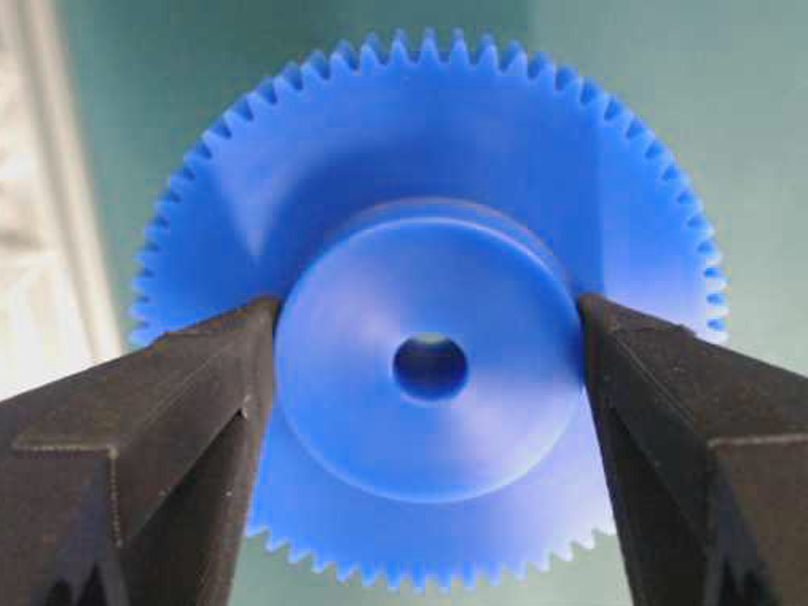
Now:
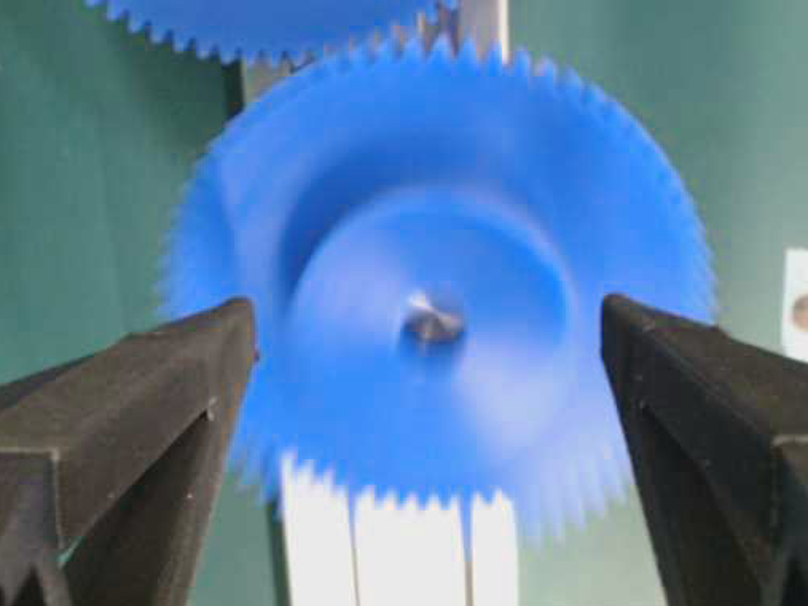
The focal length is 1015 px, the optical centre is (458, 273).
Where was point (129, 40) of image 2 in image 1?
out of view
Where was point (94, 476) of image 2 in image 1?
on the gripper
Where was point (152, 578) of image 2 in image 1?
on the gripper
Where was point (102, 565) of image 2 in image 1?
on the gripper
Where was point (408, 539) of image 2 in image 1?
hidden
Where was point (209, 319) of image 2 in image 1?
on the gripper
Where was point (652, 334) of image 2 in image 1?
on the gripper
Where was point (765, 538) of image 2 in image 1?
on the gripper
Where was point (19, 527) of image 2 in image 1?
on the gripper
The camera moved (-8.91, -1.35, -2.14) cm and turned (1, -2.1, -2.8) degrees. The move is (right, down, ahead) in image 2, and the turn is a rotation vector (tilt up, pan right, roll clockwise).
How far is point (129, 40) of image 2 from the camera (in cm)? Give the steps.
In image 1: out of view, so can't triangulate
Estimated depth ≈ 25.8 cm
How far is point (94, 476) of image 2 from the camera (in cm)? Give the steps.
In image 1: it moves with the camera, so can't triangulate
Estimated depth ≈ 10.8 cm
